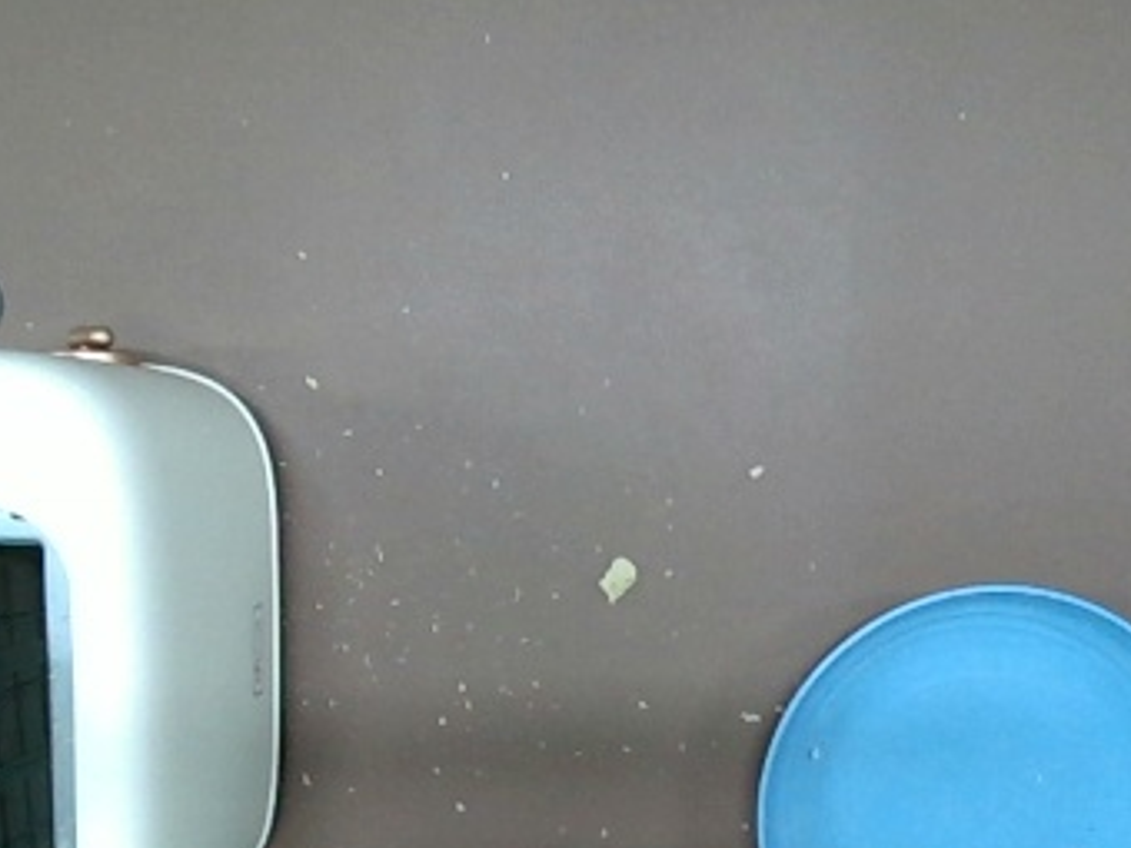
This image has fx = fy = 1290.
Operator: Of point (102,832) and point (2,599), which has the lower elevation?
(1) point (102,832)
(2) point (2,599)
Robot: 2
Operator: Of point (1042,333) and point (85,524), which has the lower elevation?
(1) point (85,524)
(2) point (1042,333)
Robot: 2
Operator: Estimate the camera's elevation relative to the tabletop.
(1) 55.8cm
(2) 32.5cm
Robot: 1
